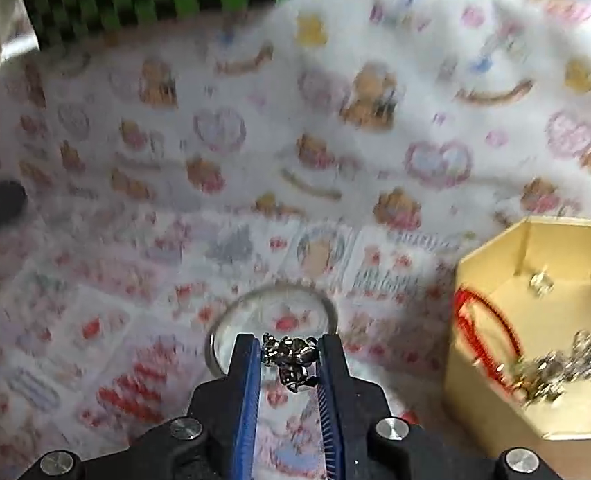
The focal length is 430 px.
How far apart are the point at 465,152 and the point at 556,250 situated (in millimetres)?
72

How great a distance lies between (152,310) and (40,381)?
3.11 inches

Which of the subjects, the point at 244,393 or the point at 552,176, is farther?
the point at 552,176

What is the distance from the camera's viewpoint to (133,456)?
2.73 inches

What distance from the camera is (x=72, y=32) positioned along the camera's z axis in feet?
0.69

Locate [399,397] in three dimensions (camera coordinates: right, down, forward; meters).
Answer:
(0.045, 0.069, 0.173)

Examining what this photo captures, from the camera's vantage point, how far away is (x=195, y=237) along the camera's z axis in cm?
27.5

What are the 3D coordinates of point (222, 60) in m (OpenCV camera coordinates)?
(-0.040, -0.100, 0.220)

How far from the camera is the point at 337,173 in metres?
0.25

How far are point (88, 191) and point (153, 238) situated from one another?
0.373 ft

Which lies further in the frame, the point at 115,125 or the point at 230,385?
the point at 115,125

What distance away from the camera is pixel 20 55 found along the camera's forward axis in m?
0.27

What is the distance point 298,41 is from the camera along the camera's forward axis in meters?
0.20

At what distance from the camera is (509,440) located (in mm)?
125

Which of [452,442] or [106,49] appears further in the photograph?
[106,49]

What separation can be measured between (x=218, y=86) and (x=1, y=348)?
8.34 inches

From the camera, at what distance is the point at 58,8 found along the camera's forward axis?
199mm

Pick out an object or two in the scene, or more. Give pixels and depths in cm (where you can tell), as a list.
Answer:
- clear glass dish (274, 318)
- yellow octagonal box (576, 345): 16.8 cm
- bunched silver chain (292, 359)
- red cord (479, 325)
